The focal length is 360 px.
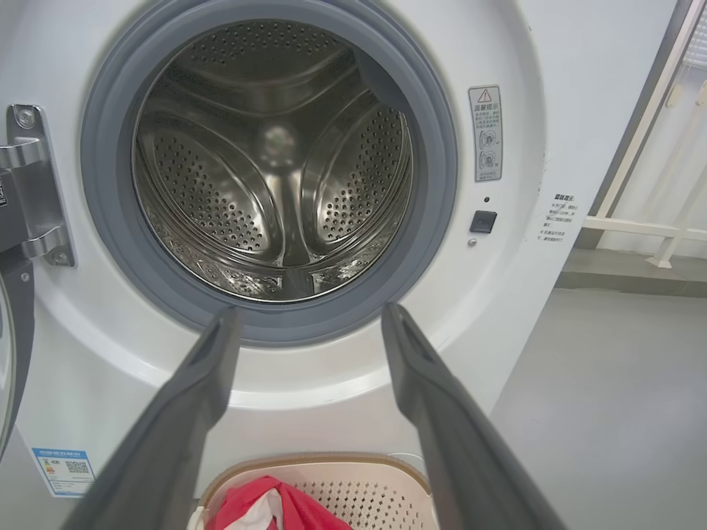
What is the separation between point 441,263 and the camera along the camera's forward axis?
0.376m

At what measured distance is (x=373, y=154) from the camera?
1.930 feet

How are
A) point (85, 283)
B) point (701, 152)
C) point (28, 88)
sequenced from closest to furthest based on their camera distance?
point (28, 88), point (85, 283), point (701, 152)

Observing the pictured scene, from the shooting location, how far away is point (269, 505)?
38.9 cm

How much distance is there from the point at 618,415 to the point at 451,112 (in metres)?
0.824

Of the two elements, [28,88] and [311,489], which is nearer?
[28,88]

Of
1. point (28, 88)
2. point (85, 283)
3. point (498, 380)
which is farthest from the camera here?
point (498, 380)

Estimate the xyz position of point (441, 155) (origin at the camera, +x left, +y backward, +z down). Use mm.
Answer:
(-75, -317, -94)

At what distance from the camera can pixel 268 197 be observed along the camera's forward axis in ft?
2.181

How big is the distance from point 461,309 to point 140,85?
0.364m

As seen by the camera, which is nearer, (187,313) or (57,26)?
(57,26)

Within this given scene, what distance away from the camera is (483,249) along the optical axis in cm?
37.5

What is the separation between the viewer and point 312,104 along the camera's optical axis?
533 millimetres

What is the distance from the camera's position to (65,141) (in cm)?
25.4

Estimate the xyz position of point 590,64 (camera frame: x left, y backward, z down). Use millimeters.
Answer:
(-184, -289, -156)

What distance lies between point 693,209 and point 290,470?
1738 mm

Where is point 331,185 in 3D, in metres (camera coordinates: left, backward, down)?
(0.038, -0.628, -0.139)

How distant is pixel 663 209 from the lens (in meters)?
1.462

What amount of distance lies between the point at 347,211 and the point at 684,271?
1.499 meters

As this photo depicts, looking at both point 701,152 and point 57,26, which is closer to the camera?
point 57,26

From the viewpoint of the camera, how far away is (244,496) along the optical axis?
384 mm

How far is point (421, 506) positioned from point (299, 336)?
26.3 cm

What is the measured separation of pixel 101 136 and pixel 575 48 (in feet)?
1.221
